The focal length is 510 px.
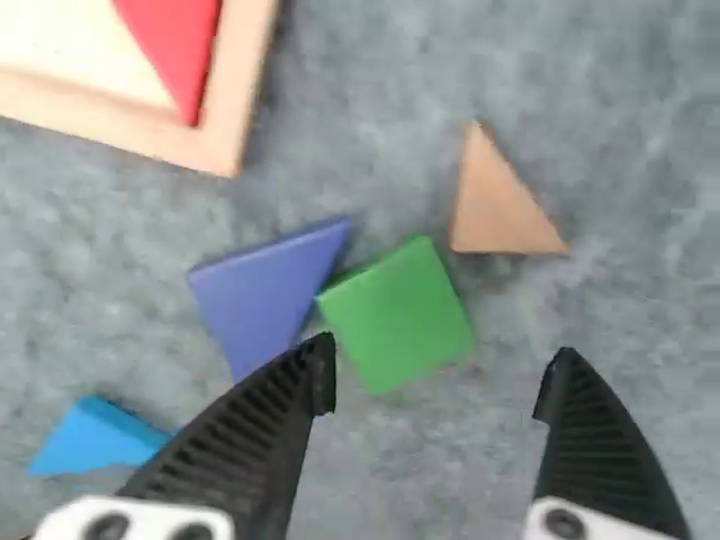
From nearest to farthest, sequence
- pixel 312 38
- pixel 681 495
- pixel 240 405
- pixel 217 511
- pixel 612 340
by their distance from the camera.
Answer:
1. pixel 217 511
2. pixel 240 405
3. pixel 312 38
4. pixel 612 340
5. pixel 681 495

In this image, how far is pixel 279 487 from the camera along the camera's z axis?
9.0 cm

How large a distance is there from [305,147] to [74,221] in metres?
0.066

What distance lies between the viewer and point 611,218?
14.5 centimetres

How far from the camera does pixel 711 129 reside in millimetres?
137

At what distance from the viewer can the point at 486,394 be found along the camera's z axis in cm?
16.3

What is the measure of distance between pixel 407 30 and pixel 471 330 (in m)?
0.086

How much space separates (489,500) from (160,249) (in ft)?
0.447

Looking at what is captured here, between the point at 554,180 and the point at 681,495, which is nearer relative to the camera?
the point at 554,180

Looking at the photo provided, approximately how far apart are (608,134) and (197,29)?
10.7 centimetres

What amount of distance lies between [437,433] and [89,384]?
0.110 m

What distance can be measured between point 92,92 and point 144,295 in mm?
55

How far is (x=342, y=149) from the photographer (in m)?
0.136

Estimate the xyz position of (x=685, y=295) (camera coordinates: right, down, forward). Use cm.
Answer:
(9.9, 0.9, 15.3)

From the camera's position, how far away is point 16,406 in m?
0.158

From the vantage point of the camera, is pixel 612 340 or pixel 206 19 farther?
pixel 612 340

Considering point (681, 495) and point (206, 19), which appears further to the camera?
point (681, 495)

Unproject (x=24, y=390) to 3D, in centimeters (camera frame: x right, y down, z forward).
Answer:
(-10.1, 3.9, 15.6)

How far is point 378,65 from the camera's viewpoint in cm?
13.0

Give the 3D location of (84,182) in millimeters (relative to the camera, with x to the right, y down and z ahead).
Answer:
(-71, -21, 136)

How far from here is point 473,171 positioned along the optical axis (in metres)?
0.134

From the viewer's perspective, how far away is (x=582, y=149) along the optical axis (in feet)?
0.453

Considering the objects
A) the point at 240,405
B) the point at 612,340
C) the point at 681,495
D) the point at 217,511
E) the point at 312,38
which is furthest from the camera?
the point at 681,495
